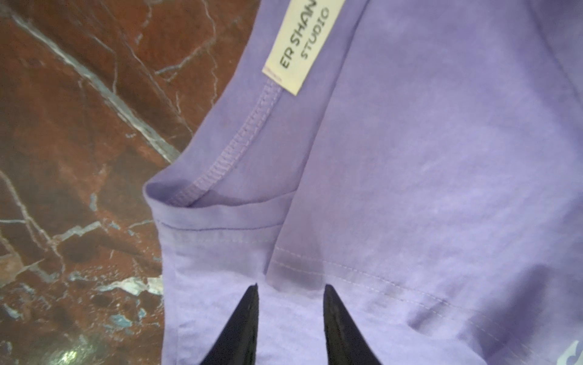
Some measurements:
Considering only straight-line distance, is the size tag more than 30 cm from the gripper's fingertips?
1) Yes
2) No
2
Gripper fingertips to the lavender cloth at x=397, y=185, straight line: more than 3 cm?
1) Yes
2) No
1
